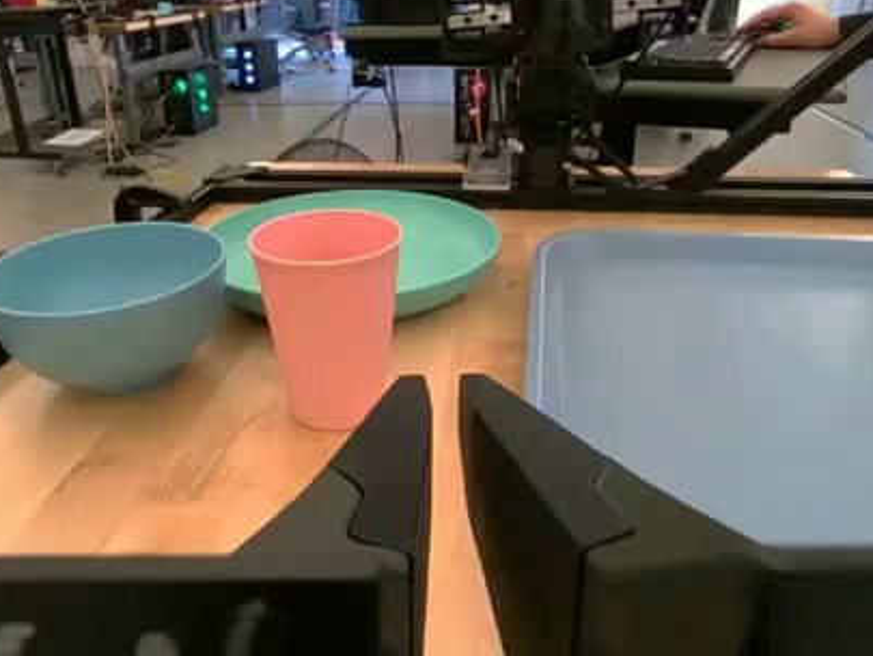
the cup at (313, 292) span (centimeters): 12.1
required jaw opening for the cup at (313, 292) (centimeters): 6.4
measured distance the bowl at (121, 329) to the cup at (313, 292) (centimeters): 11.3
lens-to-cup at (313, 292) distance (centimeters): 34.1
